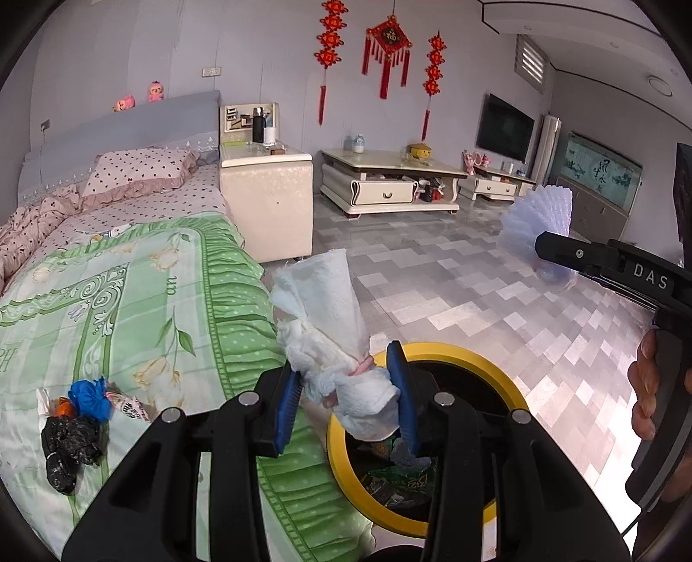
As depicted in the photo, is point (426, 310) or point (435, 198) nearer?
point (426, 310)

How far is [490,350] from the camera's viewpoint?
1060 millimetres

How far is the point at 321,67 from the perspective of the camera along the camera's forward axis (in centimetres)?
177.7

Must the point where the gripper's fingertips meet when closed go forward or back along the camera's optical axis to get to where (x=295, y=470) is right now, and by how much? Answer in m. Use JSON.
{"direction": "forward", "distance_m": 0.107}

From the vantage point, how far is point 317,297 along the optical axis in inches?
4.28

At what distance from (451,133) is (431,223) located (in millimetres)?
1504

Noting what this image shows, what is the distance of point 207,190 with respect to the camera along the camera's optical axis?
1.070 meters

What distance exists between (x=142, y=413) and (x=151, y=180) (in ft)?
4.670

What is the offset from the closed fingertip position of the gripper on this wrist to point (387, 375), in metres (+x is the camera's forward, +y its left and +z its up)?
(-0.030, -0.016, -0.003)

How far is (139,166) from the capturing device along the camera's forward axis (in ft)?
3.625

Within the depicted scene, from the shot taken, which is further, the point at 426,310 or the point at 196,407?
the point at 426,310

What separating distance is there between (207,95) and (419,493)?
7.903 feet

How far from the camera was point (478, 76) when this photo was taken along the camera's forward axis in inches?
92.50

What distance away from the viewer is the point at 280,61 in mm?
1606

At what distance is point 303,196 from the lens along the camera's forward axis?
1.264 meters

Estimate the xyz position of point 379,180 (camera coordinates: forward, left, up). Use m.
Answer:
(2.016, -0.251, 0.798)

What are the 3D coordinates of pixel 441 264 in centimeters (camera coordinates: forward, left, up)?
(164.3, -60.8, 10.3)

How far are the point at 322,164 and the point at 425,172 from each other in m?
0.963

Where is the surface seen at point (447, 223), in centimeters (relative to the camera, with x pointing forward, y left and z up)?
(229.0, -91.7, 52.8)

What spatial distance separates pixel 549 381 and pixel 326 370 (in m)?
1.324

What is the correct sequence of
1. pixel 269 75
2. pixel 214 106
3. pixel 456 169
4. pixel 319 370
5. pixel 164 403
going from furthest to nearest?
pixel 456 169
pixel 269 75
pixel 214 106
pixel 164 403
pixel 319 370

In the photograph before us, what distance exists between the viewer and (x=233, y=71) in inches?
58.99

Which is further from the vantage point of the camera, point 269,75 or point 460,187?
point 460,187

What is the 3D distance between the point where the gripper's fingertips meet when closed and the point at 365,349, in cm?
2.7

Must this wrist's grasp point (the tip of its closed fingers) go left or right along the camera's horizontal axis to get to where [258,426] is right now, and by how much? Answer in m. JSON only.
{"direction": "left", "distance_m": 0.026}

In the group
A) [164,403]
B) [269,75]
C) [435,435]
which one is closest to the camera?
[435,435]

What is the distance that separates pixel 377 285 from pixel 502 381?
43.08 inches
